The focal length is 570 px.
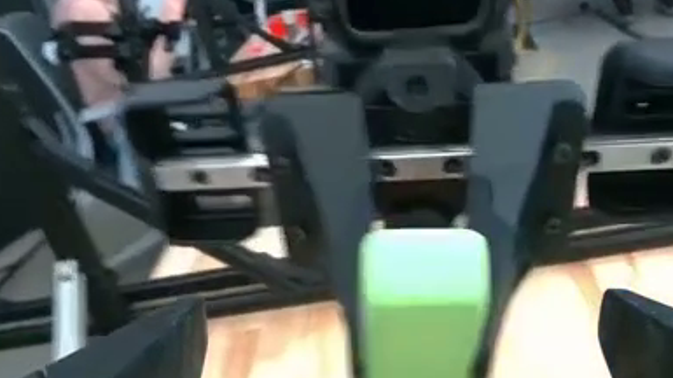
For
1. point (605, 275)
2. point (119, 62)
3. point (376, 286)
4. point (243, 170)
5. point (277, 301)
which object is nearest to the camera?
point (376, 286)

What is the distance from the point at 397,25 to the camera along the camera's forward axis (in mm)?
162

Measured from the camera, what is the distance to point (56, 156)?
1.855 ft

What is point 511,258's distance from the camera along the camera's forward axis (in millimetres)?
125

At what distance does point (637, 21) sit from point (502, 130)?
14.076 ft

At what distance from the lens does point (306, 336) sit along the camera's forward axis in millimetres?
570

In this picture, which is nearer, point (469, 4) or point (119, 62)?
point (469, 4)

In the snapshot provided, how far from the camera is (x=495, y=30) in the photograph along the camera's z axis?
0.16 m

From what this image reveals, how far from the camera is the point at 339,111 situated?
6.03 inches

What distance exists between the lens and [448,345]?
0.10m

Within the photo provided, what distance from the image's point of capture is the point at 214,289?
26.15 inches

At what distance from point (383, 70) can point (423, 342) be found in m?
0.08

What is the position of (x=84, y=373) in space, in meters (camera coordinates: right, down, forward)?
(-0.032, 0.024, 0.073)

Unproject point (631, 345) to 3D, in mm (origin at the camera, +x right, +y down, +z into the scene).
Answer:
(52, 27, 95)

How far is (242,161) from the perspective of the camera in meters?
0.17

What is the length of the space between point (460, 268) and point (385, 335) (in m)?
0.02

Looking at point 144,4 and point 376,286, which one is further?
point 144,4

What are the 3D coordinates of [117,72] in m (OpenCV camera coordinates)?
(-0.647, -0.343, 1.743)

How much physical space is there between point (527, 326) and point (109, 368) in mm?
487

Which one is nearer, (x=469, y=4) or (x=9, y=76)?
(x=469, y=4)

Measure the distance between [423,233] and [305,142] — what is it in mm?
59

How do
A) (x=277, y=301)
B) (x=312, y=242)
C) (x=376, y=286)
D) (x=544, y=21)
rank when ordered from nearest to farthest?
(x=376, y=286) → (x=312, y=242) → (x=277, y=301) → (x=544, y=21)

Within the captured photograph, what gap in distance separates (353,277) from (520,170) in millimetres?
47
